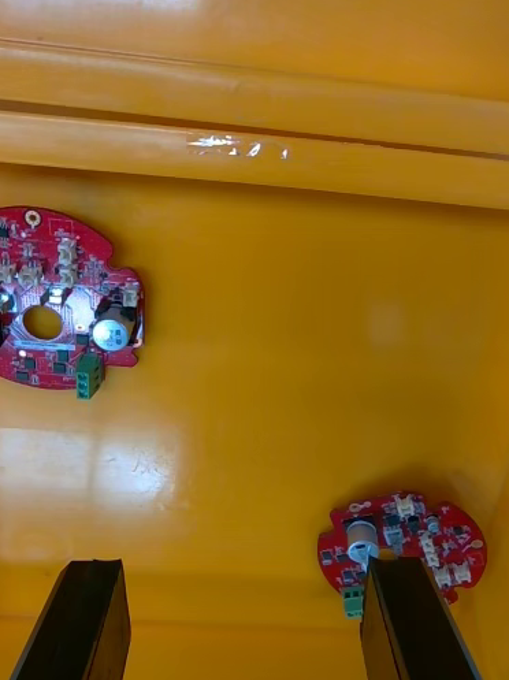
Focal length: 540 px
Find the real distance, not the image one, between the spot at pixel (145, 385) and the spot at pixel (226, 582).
13.6cm

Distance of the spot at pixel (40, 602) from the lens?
32.3cm

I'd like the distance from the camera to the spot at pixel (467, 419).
27.8cm

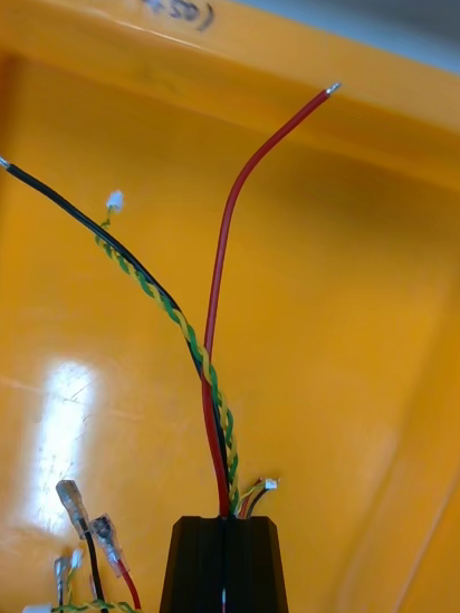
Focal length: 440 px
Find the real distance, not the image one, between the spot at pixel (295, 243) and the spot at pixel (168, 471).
13.2cm

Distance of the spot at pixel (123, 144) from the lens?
19.4cm

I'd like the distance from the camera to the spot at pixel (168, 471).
22.6cm

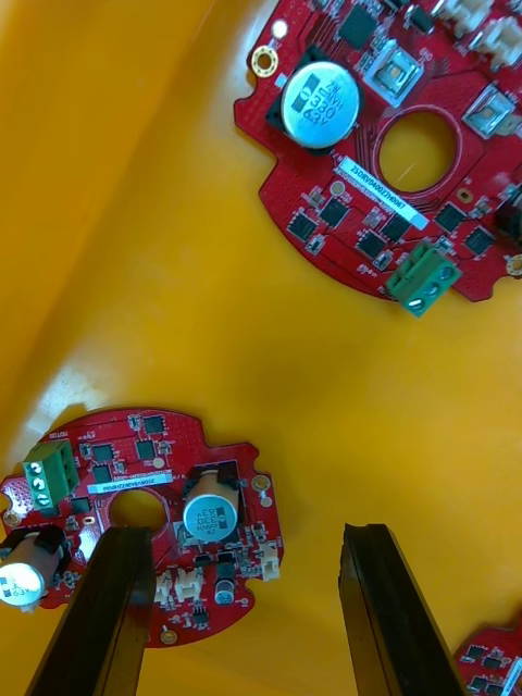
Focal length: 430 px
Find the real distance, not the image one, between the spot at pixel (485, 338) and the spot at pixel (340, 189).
6.5cm

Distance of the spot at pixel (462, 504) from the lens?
15.2cm

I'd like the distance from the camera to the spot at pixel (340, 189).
10.9cm

